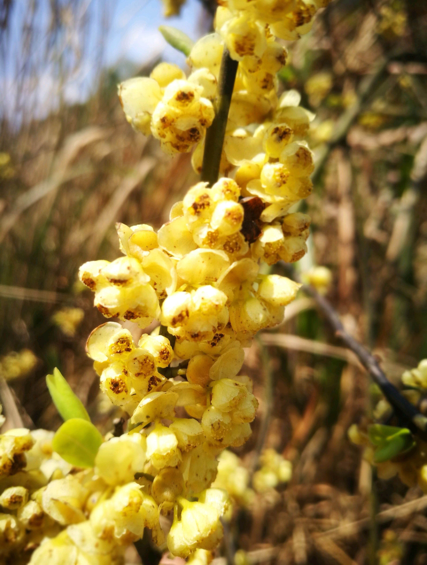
What's the distance from my viewpoint to the green stem segment at column 219, row 119?
64 millimeters.
Depth reading at the flower bud at column 139, row 101?
65 millimeters.
what depth is the spot at column 245, row 25 at
58 millimeters.
Estimate how far from the lens the cluster of buds at column 170, row 105 is.
61 millimeters.
